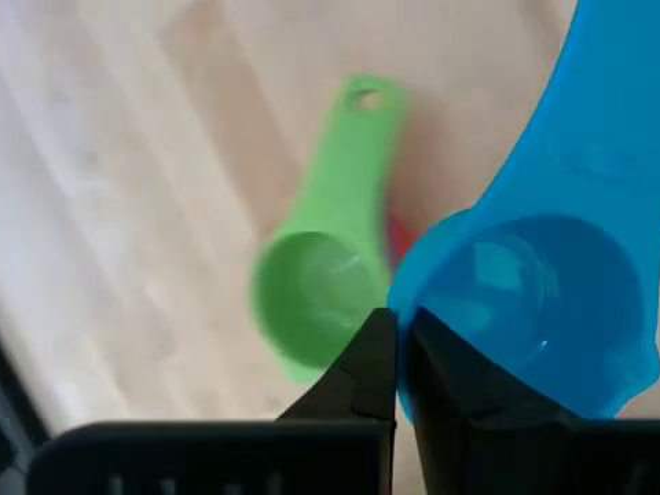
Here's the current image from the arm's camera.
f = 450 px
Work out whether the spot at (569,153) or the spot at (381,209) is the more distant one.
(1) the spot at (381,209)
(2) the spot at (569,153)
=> (1)
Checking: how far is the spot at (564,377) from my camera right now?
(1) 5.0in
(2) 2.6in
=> (1)
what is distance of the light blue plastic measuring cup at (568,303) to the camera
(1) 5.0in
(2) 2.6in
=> (1)
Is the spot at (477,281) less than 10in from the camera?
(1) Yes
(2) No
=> (1)
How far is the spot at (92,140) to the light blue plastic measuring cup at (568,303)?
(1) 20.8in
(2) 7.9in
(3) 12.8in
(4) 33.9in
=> (3)
